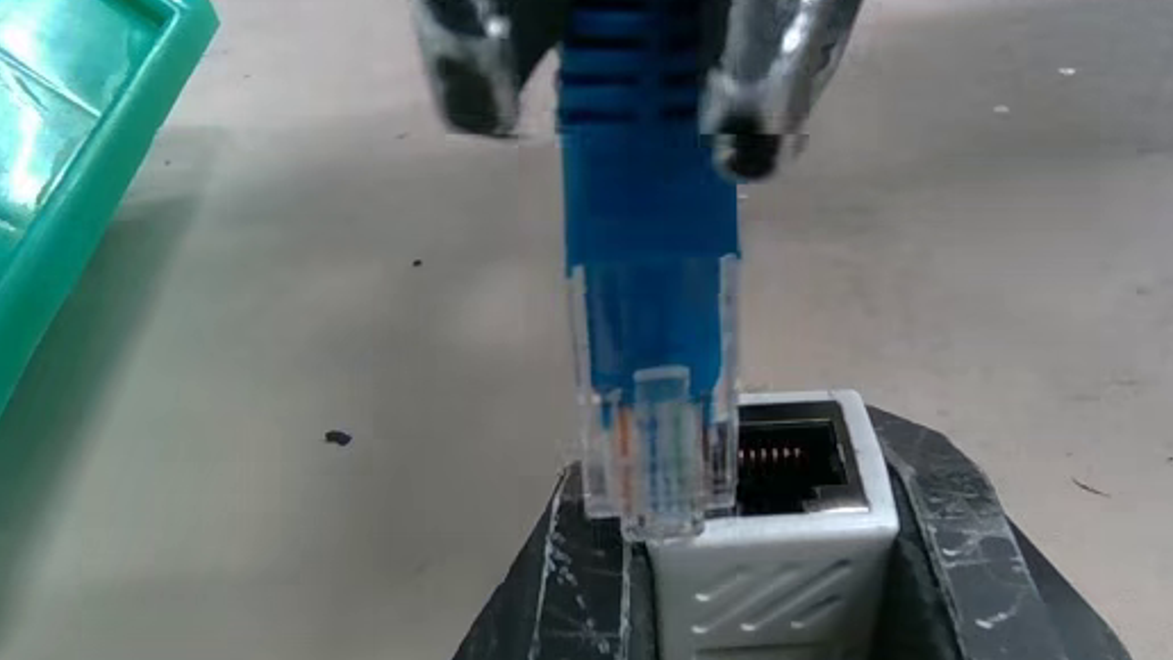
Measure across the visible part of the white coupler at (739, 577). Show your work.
Actual span: about 1.9 cm
Edges: (654, 582), (884, 571)
Apparent span = sqrt((884 - 654)^2 + (582 - 571)^2) = 230 px
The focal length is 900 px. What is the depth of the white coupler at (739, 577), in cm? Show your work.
Depth = focal length * actual span / apparent span = 900 * 1.9 / 230 = 7.4 cm
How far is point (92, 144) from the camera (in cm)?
13.8
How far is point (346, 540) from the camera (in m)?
0.11
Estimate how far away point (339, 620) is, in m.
0.10
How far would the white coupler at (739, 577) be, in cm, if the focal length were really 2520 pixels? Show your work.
Depth = focal length * actual span / apparent span = 2520 * 1.9 / 230 = 20.8 cm
